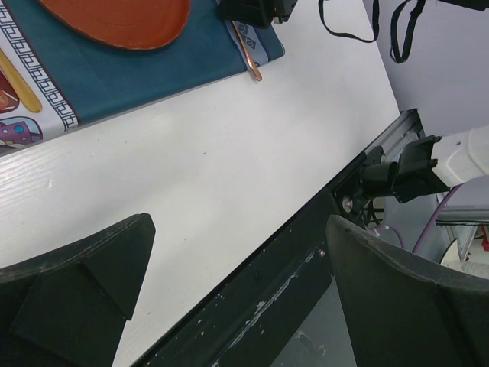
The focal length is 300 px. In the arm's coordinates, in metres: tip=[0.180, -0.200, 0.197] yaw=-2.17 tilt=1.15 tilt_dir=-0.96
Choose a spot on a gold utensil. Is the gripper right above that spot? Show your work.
Gold utensil: at (21, 87)
Going straight down, the gripper lands at: (126, 222)
Gap right in the image: about -0.096 m
Gap up in the image: about 0.110 m
Image right, in the arm's axes = (cos(yaw), sin(yaw)) = (cos(-2.17), sin(-2.17)) = (-0.564, -0.826)
Image up, in the arm's axes = (-sin(yaw), cos(yaw)) = (0.826, -0.564)
Move = gap right * image right + gap up * image up = -0.096 * (-0.564, -0.826) + 0.110 * (0.826, -0.564) = (0.145, 0.017) m
New position = tip + move = (0.180, -0.200) + (0.145, 0.017) = (0.325, -0.183) m
Length of the move = sqrt(0.145^2 + 0.017^2) = 0.146 m
Lined up (within 0.02 m)? 0.146 >= 0.02, so no
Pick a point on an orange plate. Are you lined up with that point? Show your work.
Orange plate: at (131, 24)
Going straight down, the gripper lands at: (126, 222)
Gap right in the image: about -0.010 m
Gap up in the image: about 0.209 m
Image right, in the arm's axes = (cos(yaw), sin(yaw)) = (cos(-2.17), sin(-2.17)) = (-0.564, -0.826)
Image up, in the arm's axes = (-sin(yaw), cos(yaw)) = (0.826, -0.564)
Move = gap right * image right + gap up * image up = -0.010 * (-0.564, -0.826) + 0.209 * (0.826, -0.564) = (0.178, -0.110) m
New position = tip + move = (0.180, -0.200) + (0.178, -0.110) = (0.358, -0.310) m
Length of the move = sqrt(0.178^2 + (-0.110)^2) = 0.209 m
Lined up (within 0.02 m)? 0.209 >= 0.02, so no
